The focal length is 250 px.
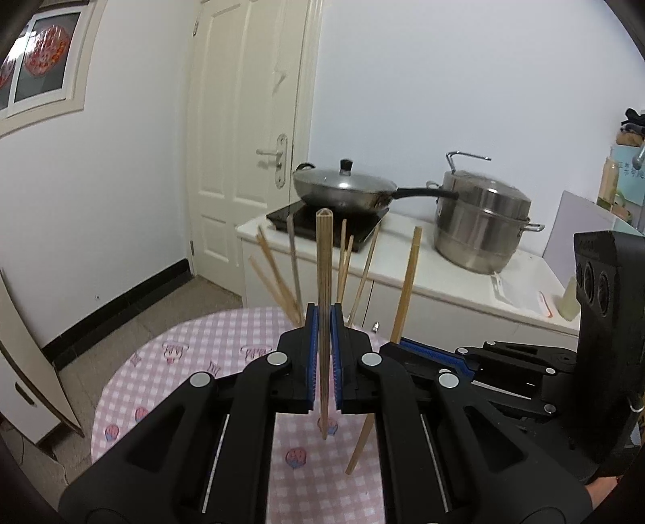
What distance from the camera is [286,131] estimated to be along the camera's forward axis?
2.828 ft

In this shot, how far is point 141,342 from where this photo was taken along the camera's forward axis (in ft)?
3.005

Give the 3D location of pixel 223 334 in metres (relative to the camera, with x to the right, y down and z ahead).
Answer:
(-0.156, 0.132, 0.351)

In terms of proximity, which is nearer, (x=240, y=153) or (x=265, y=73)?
(x=265, y=73)

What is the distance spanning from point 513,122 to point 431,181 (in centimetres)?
36.3

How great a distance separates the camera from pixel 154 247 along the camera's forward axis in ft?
3.713

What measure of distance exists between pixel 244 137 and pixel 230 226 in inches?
17.83

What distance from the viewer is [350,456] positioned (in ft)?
0.659

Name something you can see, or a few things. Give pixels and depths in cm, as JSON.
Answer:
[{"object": "round pink-checked table", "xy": [194, 355], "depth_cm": 30.3}]

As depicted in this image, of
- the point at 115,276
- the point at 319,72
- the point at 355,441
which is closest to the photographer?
the point at 355,441

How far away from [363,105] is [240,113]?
526 mm

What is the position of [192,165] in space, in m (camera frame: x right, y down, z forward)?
(-0.704, -0.454, 1.142)

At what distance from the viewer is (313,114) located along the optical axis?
0.813 m

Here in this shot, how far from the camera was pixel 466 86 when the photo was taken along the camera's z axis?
1.848 ft

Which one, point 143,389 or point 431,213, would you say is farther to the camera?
point 431,213

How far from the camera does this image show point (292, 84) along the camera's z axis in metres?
0.772

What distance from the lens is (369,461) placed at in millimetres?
194

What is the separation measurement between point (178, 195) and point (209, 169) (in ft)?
0.844
